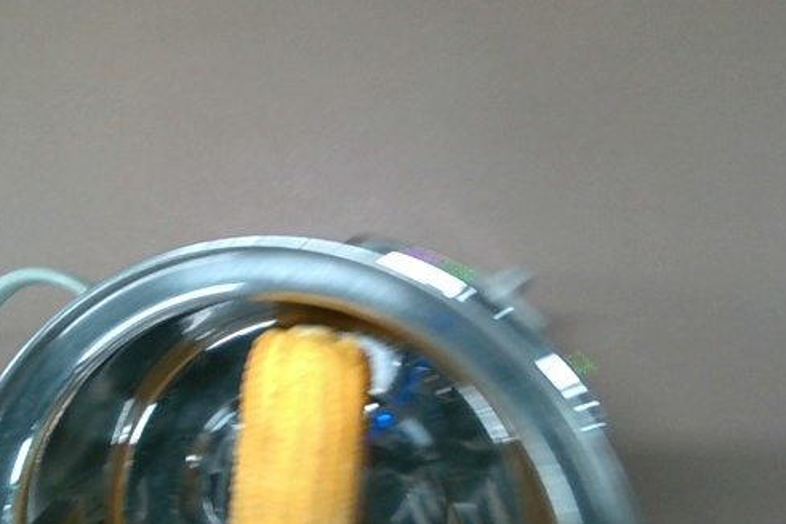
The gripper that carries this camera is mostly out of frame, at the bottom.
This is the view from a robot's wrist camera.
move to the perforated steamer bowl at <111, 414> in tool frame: 7cm to the left, 0cm up, 9cm forward.
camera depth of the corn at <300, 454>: 25cm.
